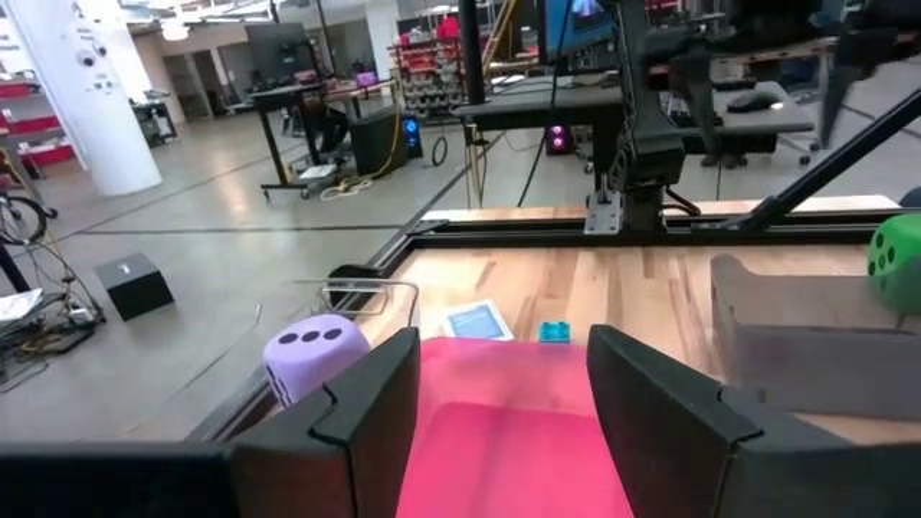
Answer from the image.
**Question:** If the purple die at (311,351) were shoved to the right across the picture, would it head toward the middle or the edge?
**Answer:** The middle.

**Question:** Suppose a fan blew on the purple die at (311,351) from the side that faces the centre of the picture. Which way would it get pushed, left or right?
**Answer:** Left.

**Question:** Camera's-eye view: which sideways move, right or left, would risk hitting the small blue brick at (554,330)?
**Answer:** Right.

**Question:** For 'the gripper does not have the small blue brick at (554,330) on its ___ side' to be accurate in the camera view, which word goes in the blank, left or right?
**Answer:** Left.

